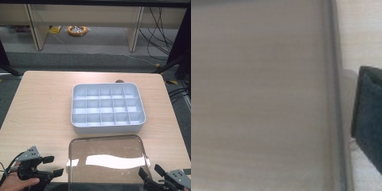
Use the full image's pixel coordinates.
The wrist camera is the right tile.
The scene depth at the lid at column 196, row 79 is 21.0 cm.
The z-distance from the camera to pixel column 259, row 40 is 22.2 cm.
Judging by eye, pixel column 341, row 131 is 17.7 cm from the camera.
From where the picture was taken, pixel column 368, row 39 is about 20.9 cm away.
The scene depth at pixel column 231, row 165 is 17.2 cm.
